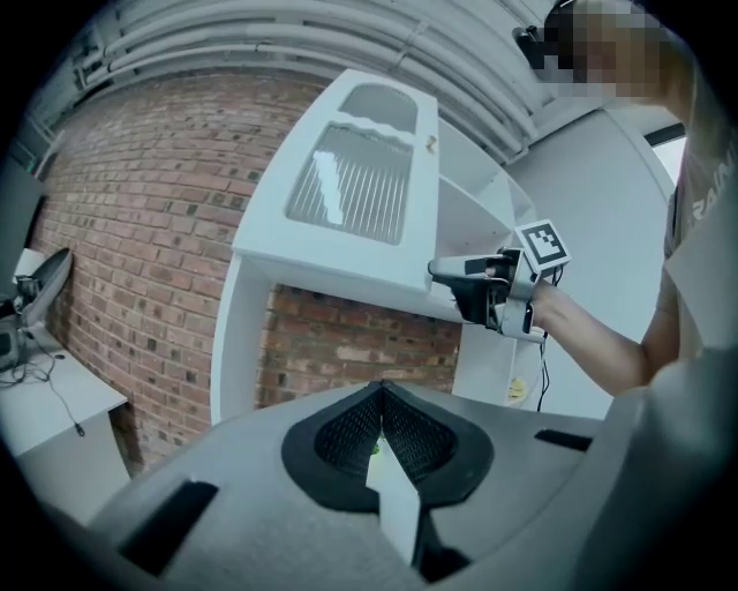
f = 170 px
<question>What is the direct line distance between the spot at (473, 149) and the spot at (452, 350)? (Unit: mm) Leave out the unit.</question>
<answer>831</answer>
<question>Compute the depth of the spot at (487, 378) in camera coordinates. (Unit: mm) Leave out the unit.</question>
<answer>484</answer>
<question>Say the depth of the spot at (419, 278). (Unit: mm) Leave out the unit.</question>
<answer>286</answer>
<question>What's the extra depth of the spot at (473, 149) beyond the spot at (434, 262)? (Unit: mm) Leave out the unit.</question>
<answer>243</answer>
